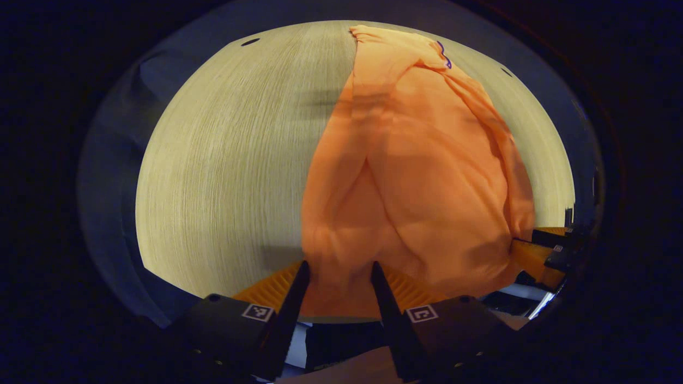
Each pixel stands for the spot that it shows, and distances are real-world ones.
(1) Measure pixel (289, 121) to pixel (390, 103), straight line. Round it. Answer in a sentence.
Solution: Taking depth into account, pixel (289, 121) and pixel (390, 103) are 11 centimeters apart.
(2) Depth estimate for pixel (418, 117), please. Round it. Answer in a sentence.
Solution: The z-distance from the camera to pixel (418, 117) is 16 centimeters.
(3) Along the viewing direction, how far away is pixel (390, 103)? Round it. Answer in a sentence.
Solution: The range from the camera to pixel (390, 103) is 16 centimeters.
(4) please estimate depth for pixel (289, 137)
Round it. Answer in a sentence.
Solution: In this image, the depth of pixel (289, 137) is roughly 16 centimeters.
